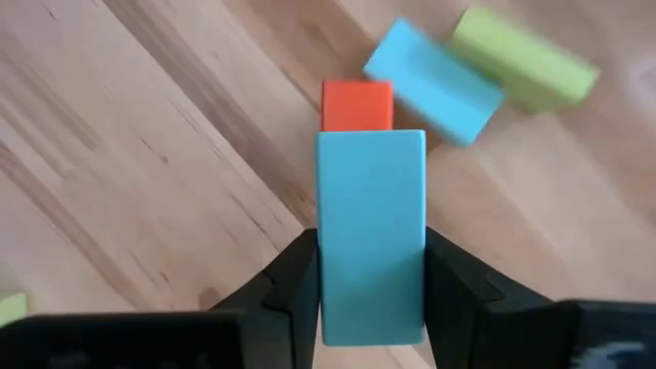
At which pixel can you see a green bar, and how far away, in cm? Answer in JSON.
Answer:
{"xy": [525, 58], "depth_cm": 13.9}

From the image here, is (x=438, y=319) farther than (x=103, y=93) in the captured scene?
No

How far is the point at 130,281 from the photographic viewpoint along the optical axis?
0.574 ft

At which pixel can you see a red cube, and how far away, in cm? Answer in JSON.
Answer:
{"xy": [357, 106], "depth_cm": 9.5}

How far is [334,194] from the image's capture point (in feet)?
0.299

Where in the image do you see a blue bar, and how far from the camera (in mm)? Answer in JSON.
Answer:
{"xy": [434, 94], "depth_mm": 156}

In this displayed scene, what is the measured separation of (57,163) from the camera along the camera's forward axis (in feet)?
0.568

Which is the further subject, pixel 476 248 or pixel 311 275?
pixel 476 248

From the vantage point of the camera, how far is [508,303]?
6.0 cm

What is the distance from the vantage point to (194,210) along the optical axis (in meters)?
0.173

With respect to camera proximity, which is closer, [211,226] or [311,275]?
[311,275]

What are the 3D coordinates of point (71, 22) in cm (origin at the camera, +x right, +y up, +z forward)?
(-13.6, 8.5, 17.0)

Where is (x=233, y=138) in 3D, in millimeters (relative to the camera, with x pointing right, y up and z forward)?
(-52, 24, 171)

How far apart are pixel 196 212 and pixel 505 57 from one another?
16.4cm

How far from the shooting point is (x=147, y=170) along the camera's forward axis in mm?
173

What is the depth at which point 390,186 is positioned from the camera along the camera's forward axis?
0.297 feet

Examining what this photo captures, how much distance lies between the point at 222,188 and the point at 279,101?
2.10 inches

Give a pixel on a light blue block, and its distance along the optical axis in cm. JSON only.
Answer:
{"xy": [371, 226], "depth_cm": 9.1}

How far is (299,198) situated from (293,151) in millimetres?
24

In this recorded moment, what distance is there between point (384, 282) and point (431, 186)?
0.301ft

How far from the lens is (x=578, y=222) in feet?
0.564
